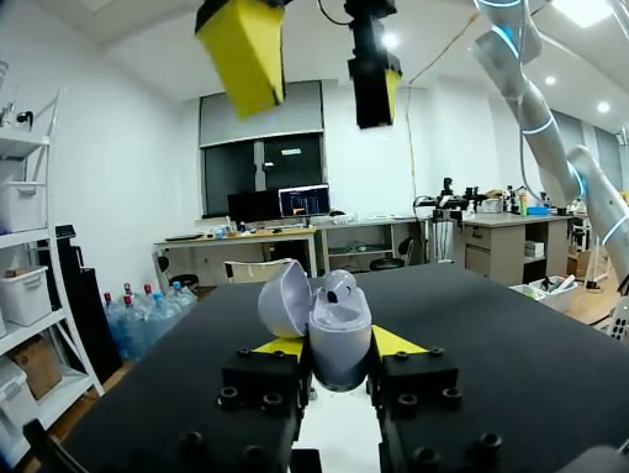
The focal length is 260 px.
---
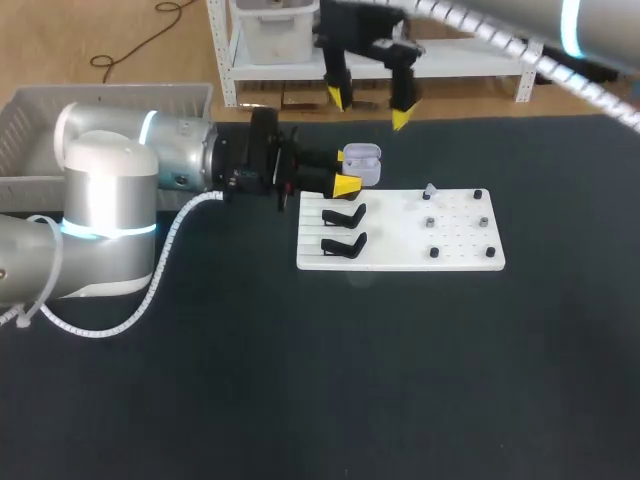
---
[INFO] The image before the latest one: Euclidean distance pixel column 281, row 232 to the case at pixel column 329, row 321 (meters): 2.13
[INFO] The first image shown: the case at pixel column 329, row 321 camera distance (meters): 0.10
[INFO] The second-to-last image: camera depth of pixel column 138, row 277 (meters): 2.00
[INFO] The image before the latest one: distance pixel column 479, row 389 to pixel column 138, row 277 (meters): 2.57
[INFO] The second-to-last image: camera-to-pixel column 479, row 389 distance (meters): 0.19
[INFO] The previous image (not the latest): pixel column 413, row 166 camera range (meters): 2.68
